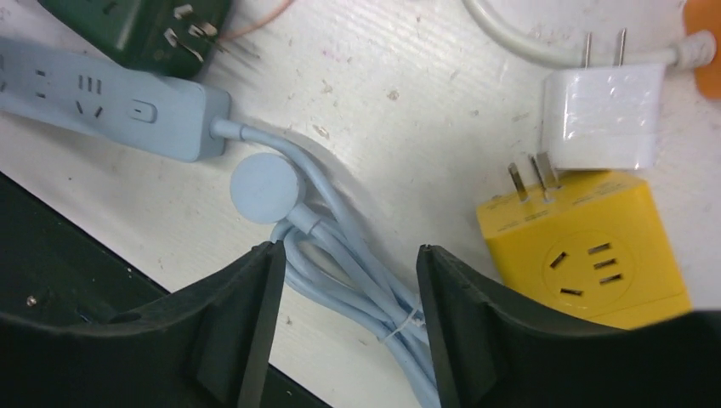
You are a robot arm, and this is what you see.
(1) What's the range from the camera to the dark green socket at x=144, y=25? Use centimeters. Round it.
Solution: Somewhere near 16 cm.
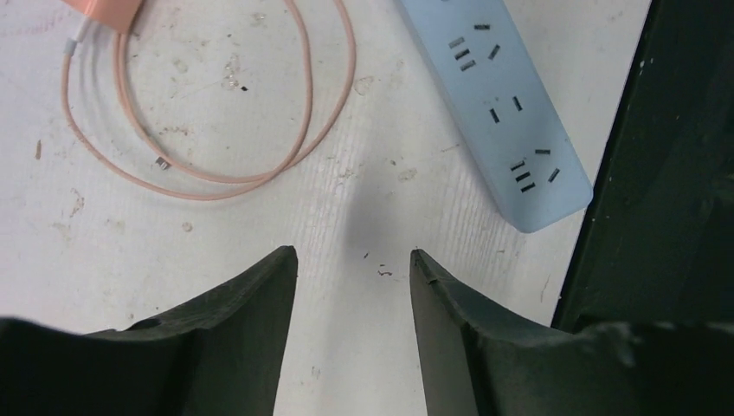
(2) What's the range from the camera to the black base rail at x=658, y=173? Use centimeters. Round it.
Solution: Somewhere near 21 cm.
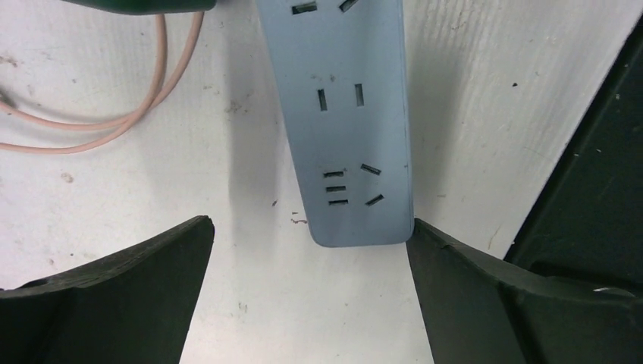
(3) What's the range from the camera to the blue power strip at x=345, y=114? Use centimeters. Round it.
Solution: Somewhere near 11 cm.
